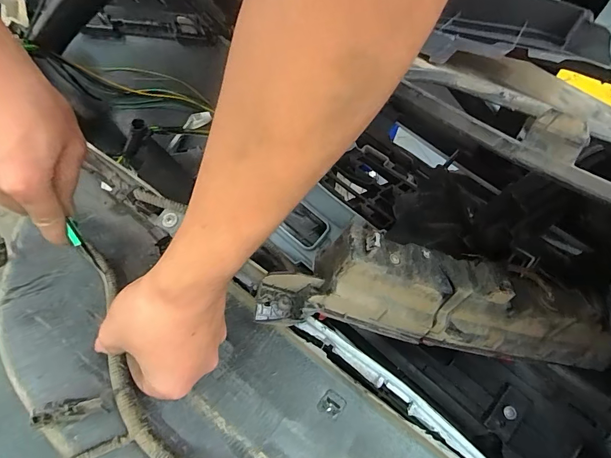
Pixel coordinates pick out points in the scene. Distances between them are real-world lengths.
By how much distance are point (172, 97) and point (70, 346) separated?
34.3 cm

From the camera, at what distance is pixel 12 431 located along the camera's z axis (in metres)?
0.316

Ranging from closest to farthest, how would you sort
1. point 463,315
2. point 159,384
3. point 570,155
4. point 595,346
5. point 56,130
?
point 570,155 → point 159,384 → point 56,130 → point 463,315 → point 595,346

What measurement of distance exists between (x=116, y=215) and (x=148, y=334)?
0.200 metres

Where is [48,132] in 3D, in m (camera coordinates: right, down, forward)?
(-0.176, -0.067, 0.267)

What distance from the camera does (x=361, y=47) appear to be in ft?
0.438

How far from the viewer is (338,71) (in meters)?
0.139

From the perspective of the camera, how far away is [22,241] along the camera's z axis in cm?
34.5

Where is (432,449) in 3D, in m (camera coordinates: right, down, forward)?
(0.100, 0.173, 0.276)

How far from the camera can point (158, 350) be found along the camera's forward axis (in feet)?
0.780

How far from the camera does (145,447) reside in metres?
0.259

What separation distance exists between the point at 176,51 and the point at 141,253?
0.292m

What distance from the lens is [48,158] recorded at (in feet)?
0.886

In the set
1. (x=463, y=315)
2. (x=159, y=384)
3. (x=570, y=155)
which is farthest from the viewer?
(x=463, y=315)

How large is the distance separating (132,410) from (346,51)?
277 mm

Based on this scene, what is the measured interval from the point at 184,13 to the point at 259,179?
0.426 metres

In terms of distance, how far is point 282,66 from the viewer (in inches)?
5.83

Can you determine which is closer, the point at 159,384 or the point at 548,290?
the point at 159,384

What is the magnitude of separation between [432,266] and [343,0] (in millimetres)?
215

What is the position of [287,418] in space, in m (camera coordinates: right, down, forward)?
(-0.014, 0.156, 0.301)

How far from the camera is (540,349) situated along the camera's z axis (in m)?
0.328

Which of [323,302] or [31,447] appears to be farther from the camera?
[31,447]

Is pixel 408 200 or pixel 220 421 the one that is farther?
pixel 408 200
